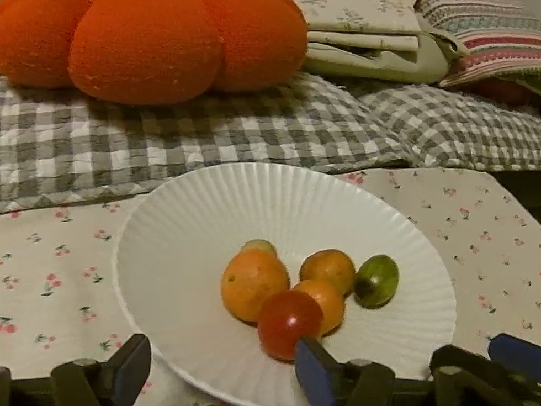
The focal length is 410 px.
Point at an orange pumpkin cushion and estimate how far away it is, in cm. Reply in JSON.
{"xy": [138, 36], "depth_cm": 28.5}
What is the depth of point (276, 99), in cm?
40.4
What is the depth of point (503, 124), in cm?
50.4
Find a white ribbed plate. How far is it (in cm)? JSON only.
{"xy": [178, 242], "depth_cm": 26.5}
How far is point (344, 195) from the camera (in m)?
0.310
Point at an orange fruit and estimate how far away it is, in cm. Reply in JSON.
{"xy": [254, 275], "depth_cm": 22.9}
